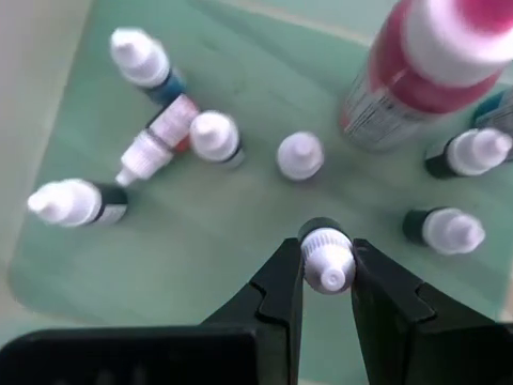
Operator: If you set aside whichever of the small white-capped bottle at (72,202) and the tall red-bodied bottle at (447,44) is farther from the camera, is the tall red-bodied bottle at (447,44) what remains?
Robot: yes
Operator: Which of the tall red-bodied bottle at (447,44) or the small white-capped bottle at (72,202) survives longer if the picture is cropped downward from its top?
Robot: the small white-capped bottle
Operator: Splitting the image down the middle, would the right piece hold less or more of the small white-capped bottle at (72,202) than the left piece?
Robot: less
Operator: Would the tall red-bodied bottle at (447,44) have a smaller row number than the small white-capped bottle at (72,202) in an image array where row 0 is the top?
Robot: yes
